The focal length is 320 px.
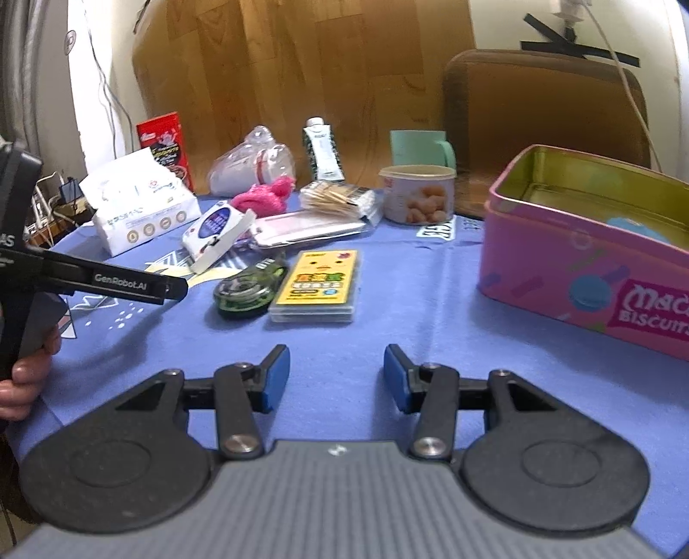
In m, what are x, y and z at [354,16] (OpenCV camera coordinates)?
(0.033, -0.426, 0.398)

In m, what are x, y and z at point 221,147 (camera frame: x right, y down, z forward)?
(-0.242, -0.278, 0.625)

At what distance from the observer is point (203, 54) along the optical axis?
51.2cm

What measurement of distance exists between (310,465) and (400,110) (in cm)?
52.7

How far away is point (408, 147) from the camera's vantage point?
405 mm

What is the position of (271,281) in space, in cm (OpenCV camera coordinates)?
(-4.5, 0.4, 23.1)

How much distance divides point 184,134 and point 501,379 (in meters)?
0.759

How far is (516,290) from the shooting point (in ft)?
0.589

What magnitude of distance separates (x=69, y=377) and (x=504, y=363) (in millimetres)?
284

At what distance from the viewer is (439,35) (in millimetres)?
374

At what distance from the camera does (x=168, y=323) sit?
0.217m

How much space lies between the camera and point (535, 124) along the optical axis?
362 mm

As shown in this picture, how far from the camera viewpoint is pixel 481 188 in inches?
16.08

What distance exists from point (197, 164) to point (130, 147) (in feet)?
0.954

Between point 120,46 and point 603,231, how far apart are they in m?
1.038

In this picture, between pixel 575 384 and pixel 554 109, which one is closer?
pixel 575 384

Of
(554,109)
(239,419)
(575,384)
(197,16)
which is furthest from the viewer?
(197,16)

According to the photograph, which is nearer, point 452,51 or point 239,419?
point 239,419

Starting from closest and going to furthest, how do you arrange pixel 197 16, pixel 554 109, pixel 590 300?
pixel 590 300 < pixel 554 109 < pixel 197 16

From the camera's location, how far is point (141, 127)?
0.474m

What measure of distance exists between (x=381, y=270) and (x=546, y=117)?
0.370 m

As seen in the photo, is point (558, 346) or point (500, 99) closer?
point (558, 346)

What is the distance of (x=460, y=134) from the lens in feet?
1.391
